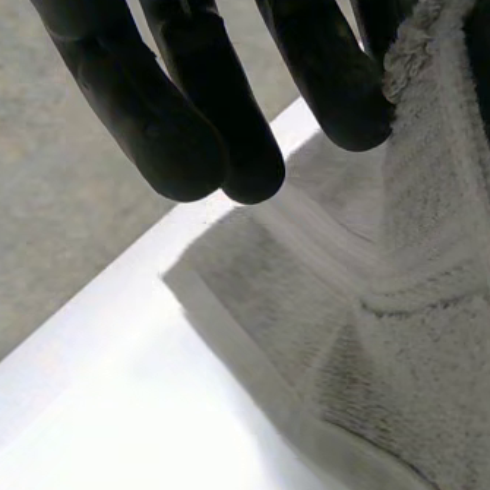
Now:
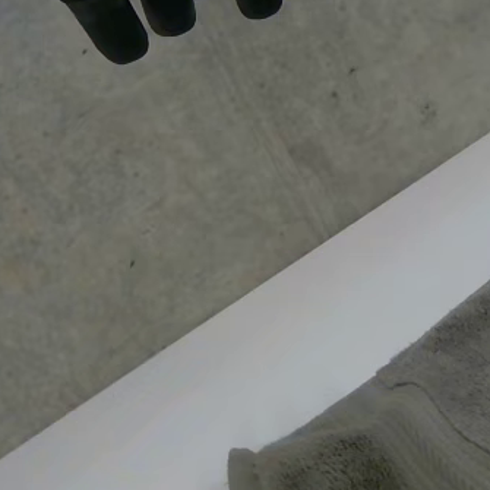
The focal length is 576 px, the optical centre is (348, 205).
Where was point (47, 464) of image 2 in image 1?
[93, 323]
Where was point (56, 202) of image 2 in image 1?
[32, 52]
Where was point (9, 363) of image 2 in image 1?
[25, 232]
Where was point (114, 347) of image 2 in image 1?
[131, 203]
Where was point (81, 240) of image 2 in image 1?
[70, 93]
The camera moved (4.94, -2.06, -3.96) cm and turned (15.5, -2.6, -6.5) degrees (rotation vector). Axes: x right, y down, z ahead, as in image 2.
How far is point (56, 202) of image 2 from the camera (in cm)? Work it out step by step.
In image 1: (32, 52)
Lens distortion: small
Corrected for the turn = (32, 52) rotated by (-15.5, 2.6, 6.5) degrees = (87, 182)
Parallax in x = 87 - 56 = 31 px
Pixels from centre = 87 - 348 = -261 px
Depth = (focal length * move right - pixels from centre * move ahead) / parallax = (576 * 4.94 - (-261) * (-3.96)) / 31 = (2845.44 - 1033.56) / 31 = 1811.88 / 31 = 58.4 cm
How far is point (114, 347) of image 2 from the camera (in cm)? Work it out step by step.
In image 1: (131, 203)
Lens distortion: small
Corrected for the turn = (131, 203) rotated by (-15.5, 2.6, 6.5) degrees = (147, 337)
Parallax in x = 147 - 114 = 33 px
Pixels from centre = 147 - 348 = -201 px
Depth = (focal length * move right - pixels from centre * move ahead) / parallax = (576 * 4.94 - (-201) * (-3.96)) / 33 = (2845.44 - 795.96) / 33 = 2049.48 / 33 = 62.1 cm
